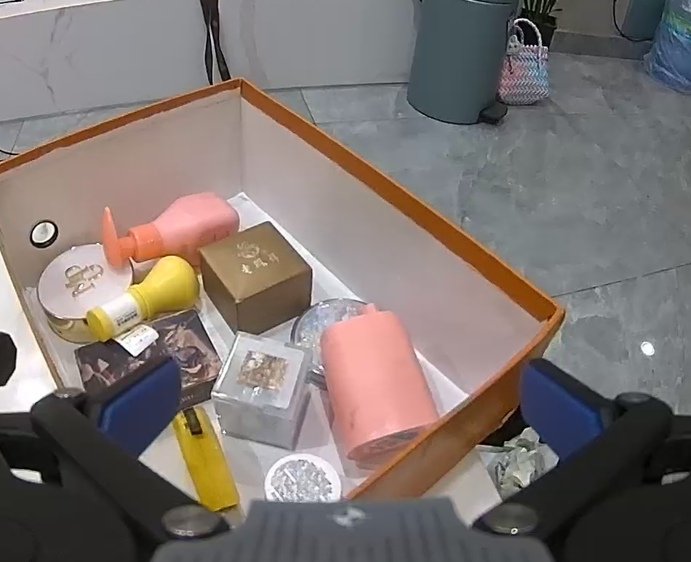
Q: Can you tell if point (106, 124) is closer to the camera than the orange box seen at (514, 280)? True or false?
A: false
Q: In this picture, how far from the camera is point (278, 161)?
A: roughly 401 millimeters
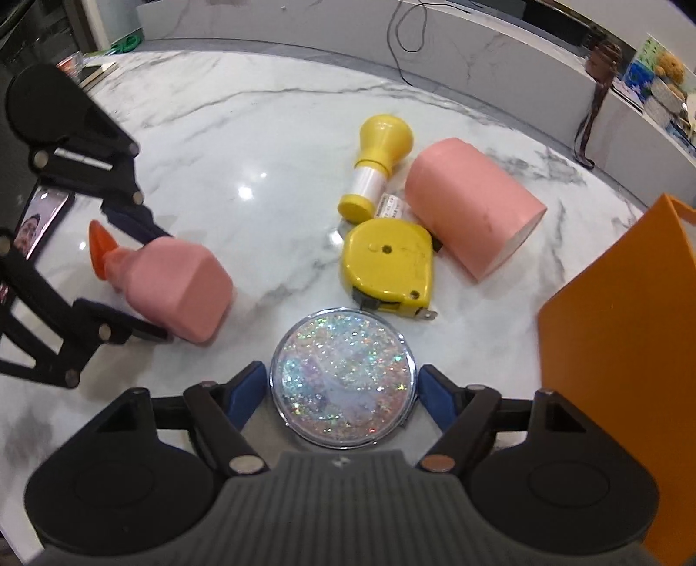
Q: Can you tell if point (539, 64) is closer to the camera than the orange box seen at (609, 348)? True or false?
A: false
Q: In this picture, how far from the camera is point (389, 16)?
A: roughly 858 millimeters
